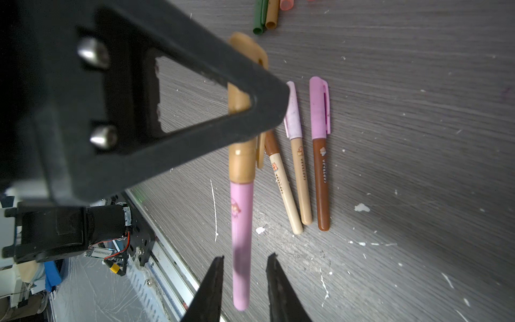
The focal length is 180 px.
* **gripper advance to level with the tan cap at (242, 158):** 1.0 cm
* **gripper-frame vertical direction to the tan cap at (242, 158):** up
